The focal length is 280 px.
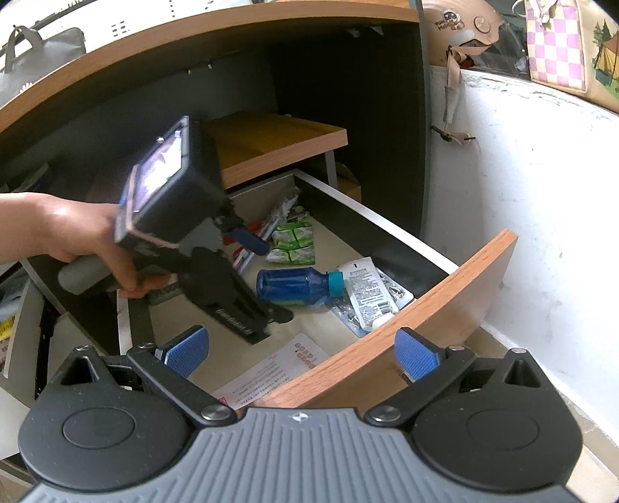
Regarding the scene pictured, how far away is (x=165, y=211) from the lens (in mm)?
109

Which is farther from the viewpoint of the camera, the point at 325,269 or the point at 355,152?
the point at 355,152

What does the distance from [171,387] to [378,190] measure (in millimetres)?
701

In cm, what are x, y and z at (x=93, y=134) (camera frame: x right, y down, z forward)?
(-51.2, -32.3, 53.4)

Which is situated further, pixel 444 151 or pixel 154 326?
pixel 444 151

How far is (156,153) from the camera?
118mm

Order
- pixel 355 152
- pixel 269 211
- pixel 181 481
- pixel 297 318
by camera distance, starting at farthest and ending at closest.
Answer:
pixel 355 152 → pixel 269 211 → pixel 297 318 → pixel 181 481

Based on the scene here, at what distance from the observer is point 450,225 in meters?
0.614

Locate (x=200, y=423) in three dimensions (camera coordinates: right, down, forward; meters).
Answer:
(-0.022, 0.035, 0.054)

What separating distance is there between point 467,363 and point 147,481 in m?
0.088

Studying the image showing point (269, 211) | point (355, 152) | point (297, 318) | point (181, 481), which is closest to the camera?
point (181, 481)

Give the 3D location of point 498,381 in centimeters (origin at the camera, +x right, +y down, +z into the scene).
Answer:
(5.6, 3.3, 6.1)

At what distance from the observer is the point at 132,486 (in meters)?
0.032

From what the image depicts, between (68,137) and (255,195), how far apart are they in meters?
0.542

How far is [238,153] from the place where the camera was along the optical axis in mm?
355

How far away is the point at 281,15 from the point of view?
24.6 cm

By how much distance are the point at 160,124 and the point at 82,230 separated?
636 mm

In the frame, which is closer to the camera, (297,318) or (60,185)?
(297,318)

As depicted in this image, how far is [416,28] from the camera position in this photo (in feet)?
1.197

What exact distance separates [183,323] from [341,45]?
0.640 meters

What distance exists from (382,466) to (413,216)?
0.680m

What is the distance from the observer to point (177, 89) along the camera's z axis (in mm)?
597

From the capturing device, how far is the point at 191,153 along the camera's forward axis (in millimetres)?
102
